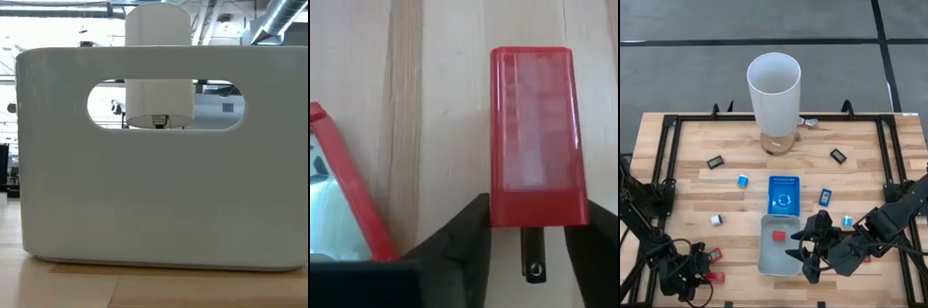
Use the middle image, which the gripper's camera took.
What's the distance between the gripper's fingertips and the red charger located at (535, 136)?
38 mm

